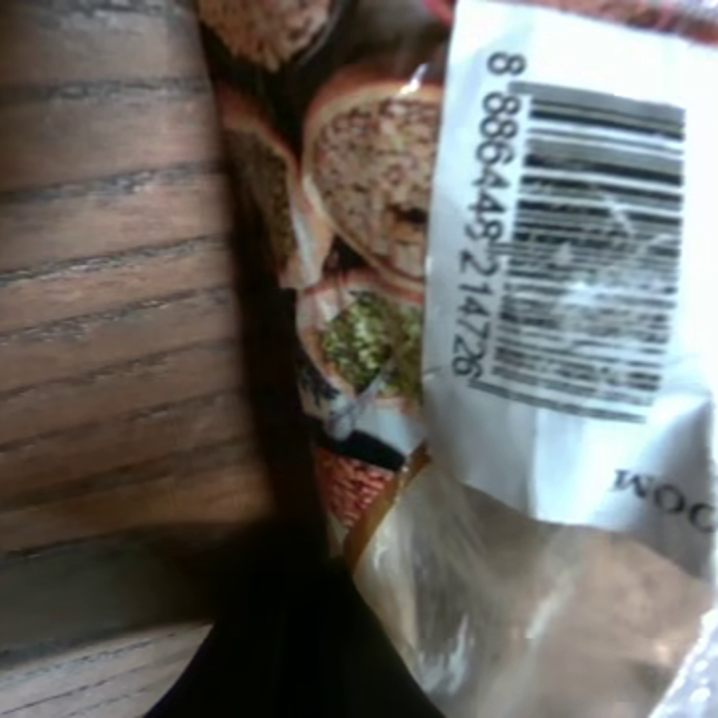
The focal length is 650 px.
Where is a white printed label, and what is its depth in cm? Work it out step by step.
Pixel: (679, 342)
Edge pixels: (672, 556), (699, 46)
Size in the image = sqrt((699 - 672)**2 + (556 - 46)**2) = 511 px
Real size ~ 5.9 cm
Depth = focal length * real size / size in the image = 650 * 5.9 / 511 = 7.5 cm
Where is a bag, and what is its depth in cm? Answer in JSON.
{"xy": [585, 196], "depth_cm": 6.8}
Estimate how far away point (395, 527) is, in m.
0.081
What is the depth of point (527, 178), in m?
0.067
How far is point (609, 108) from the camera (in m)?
0.067
